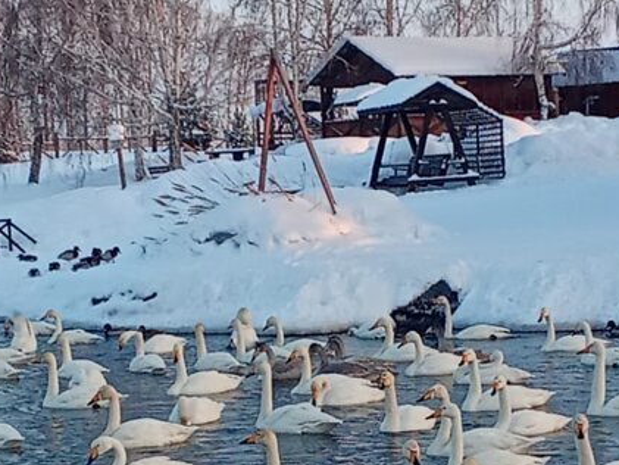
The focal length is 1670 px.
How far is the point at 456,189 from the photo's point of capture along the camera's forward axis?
126 feet

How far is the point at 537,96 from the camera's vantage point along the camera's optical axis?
5169 cm

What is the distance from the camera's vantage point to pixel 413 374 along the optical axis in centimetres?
1976

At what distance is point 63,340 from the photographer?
69.8 ft

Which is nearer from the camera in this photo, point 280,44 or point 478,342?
point 478,342

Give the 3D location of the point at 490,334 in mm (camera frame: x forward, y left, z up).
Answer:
(22612, -2463, -1389)

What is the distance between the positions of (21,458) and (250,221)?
45.6 ft

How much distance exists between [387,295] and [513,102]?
27.2 m

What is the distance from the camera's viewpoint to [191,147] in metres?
46.7

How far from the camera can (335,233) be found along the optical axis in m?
29.3

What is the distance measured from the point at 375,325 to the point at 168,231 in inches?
357

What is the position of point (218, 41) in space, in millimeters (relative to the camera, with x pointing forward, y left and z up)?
(45756, 2474, 5160)

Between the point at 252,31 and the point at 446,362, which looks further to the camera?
the point at 252,31

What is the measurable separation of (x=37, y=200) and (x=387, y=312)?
26.3 m

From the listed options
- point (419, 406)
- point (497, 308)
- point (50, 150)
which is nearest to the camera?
point (419, 406)

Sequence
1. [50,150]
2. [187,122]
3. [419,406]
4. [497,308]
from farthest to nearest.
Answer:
[50,150] → [187,122] → [497,308] → [419,406]

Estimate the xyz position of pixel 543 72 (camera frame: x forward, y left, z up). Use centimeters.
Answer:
(5001, -698, 475)

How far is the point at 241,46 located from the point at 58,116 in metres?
6.68

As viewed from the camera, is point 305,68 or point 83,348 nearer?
point 83,348

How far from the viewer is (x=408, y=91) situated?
1478 inches

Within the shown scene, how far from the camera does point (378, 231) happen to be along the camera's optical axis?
2994 centimetres

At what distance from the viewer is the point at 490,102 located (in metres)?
51.2

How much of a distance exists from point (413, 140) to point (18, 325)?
59.1ft
